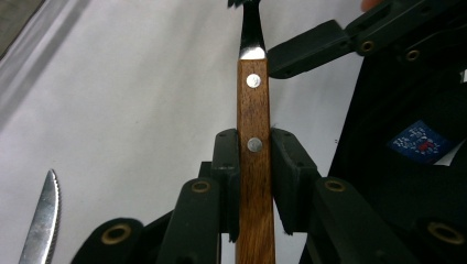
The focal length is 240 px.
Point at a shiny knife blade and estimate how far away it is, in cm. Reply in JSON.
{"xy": [40, 244], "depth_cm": 14.4}
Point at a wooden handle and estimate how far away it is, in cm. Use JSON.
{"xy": [254, 242], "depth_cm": 8.2}
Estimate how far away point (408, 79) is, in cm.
27.2
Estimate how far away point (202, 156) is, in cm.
16.9
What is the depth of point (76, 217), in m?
0.150
